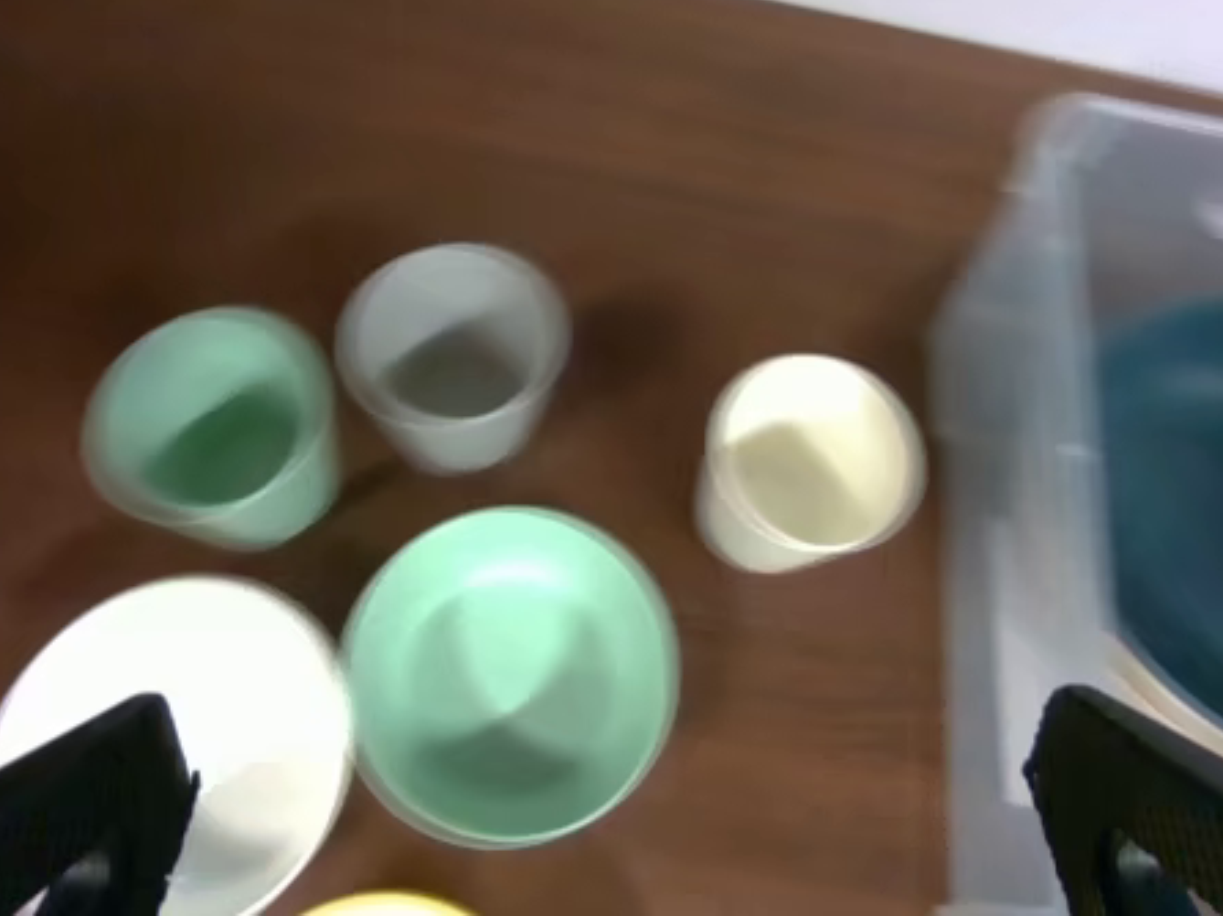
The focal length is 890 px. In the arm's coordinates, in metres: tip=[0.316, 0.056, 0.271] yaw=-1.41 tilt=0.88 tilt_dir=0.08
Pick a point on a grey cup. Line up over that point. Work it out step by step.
Grey cup: at (456, 316)
Going straight down, the gripper lands at: (548, 801)
Offset right in the picture ≈ -0.048 m
Offset up in the picture ≈ 0.193 m
Picture right, in the arm's axes = (cos(yaw), sin(yaw)) = (cos(-1.41), sin(-1.41)) = (0.160, -0.987)
Picture up, in the arm's axes = (-sin(yaw), cos(yaw)) = (0.987, 0.160)
Move = offset right × picture right + offset up × picture up = -0.048 × (0.160, -0.987) + 0.193 × (0.987, 0.160) = (0.183, 0.078) m
New position = tip + move = (0.316, 0.056) + (0.183, 0.078) = (0.499, 0.134) m
Length of the move = √(0.183² + 0.078²) = 0.199 m
Lined up before moving (within 0.02 m)? 0.199 ≥ 0.02, so no
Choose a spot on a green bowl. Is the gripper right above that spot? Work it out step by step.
Green bowl: at (511, 640)
Going straight down, the gripper lands at: (548, 801)
Offset right in the picture ≈ -0.017 m
Offset up in the picture ≈ 0.063 m
Picture right, in the arm's axes = (cos(yaw), sin(yaw)) = (cos(-1.41), sin(-1.41)) = (0.160, -0.987)
Picture up, in the arm's axes = (-sin(yaw), cos(yaw)) = (0.987, 0.160)
Move = offset right × picture right + offset up × picture up = -0.017 × (0.160, -0.987) + 0.063 × (0.987, 0.160) = (0.059, 0.027) m
New position = tip + move = (0.316, 0.056) + (0.059, 0.027) = (0.375, 0.083) m
Length of the move = √(0.059² + 0.027²) = 0.065 m
Lined up (within 0.02 m)? 0.065 ≥ 0.02, so no
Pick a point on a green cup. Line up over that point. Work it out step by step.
Green cup: at (212, 437)
Going straight down, the gripper lands at: (548, 801)
Offset right in the picture ≈ -0.148 m
Offset up in the picture ≈ 0.141 m
Picture right, in the arm's axes = (cos(yaw), sin(yaw)) = (cos(-1.41), sin(-1.41)) = (0.160, -0.987)
Picture up, in the arm's axes = (-sin(yaw), cos(yaw)) = (0.987, 0.160)
Move = offset right × picture right + offset up × picture up = -0.148 × (0.160, -0.987) + 0.141 × (0.987, 0.160) = (0.115, 0.169) m
New position = tip + move = (0.316, 0.056) + (0.115, 0.169) = (0.431, 0.225) m
Length of the move = √(0.115² + 0.169²) = 0.204 m
Lined up before moving (within 0.02 m)? 0.204 ≥ 0.02, so no
